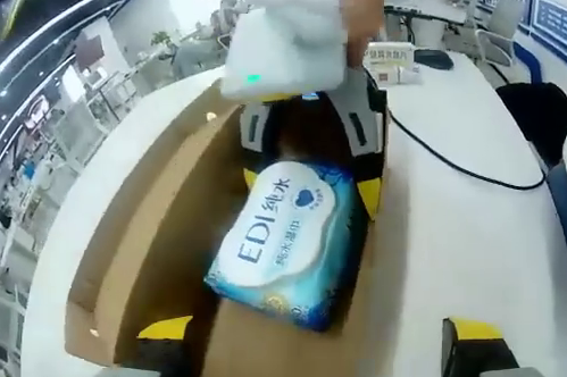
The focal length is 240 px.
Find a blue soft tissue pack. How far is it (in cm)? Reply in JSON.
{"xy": [288, 252], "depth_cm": 15.6}
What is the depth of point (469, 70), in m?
0.388
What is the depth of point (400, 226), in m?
0.221
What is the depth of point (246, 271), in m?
0.154
